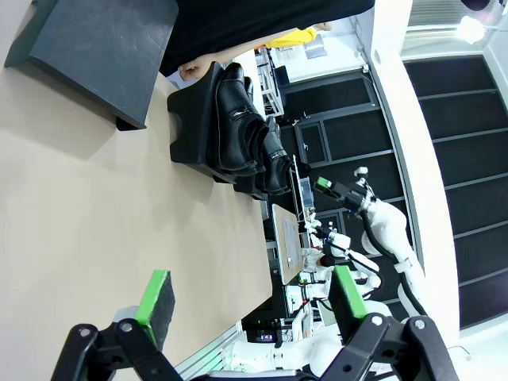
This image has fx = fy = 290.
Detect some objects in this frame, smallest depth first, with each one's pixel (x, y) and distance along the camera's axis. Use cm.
1. dark gray box: [110, 51]; 30.0 cm
2. black leather shoe: [240, 124]; 57.9 cm

